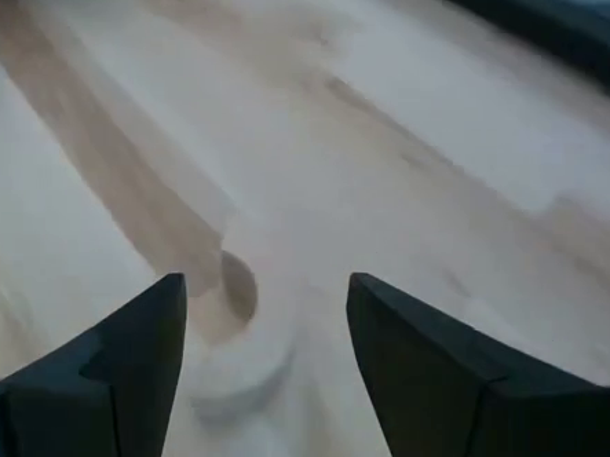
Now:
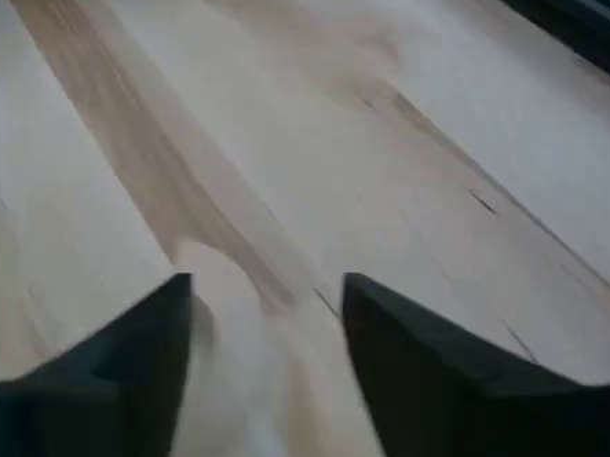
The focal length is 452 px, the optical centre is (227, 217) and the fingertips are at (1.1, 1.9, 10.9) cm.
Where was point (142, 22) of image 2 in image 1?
[96, 34]
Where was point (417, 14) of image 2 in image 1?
[348, 8]
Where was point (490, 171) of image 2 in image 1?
[421, 136]
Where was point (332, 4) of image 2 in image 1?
[269, 6]
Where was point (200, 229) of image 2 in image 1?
[166, 224]
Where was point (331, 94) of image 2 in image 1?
[274, 86]
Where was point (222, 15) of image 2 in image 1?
[169, 24]
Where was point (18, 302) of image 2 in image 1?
[2, 302]
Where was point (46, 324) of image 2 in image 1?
[29, 321]
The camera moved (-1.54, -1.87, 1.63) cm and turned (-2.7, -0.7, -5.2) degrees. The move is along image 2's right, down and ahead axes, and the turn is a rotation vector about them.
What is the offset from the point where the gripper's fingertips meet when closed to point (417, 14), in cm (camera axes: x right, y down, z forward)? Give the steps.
Same point in image 1: (348, 8)
Lens distortion: small
With the camera's turn undone = (348, 8) rotated by (2.7, 0.7, 5.2) degrees = (377, -7)
Parallax in x = 377 - 417 = -40 px
Pixels from centre = 377 - 227 = 150 px
Depth = (focal length × move right - pixels from centre × move ahead) / parallax = (452 × (-1.54) - 150 × 1.63) / (-40) = (-696.08 - 244.5) / (-40) = -940.58 / (-40) = 23.5 cm
Right of the camera ≈ 10.0 cm
Down from the camera ≈ -10.7 cm
From the fingertips = (right, down, depth) - fingertips = (10.0, -10.7, 23.5) - (1.1, 1.9, 10.9) = (8.9, -12.6, 12.6) cm
Is that point where the fingertips would close? no
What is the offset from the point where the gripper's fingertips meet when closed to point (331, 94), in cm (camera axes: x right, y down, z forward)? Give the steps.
Same point in image 1: (274, 86)
Lens distortion: small
With the camera's turn undone = (274, 86) rotated by (2.7, 0.7, 5.2) degrees = (293, 68)
Parallax in x = 293 - 331 = -38 px
Pixels from centre = 293 - 227 = 66 px
Depth = (focal length × move right - pixels from centre × move ahead) / parallax = (452 × (-1.54) - 66 × 1.63) / (-38) = (-696.08 - 107.58) / (-38) = -803.66 / (-38) = 21.1 cm
Right of the camera = (x - centre x) × depth / focal length = (331 - 227) × 21.1 / 452 = 4.9 cm
Down from the camera = (y - centre y) × depth / focal length = (94 - 217) × 21.1 / 452 = -5.7 cm
From the fingertips = (right, down, depth) - fingertips = (4.9, -5.7, 21.1) - (1.1, 1.9, 10.9) = (3.8, -7.6, 10.2) cm
Is that point where the fingertips would close? no
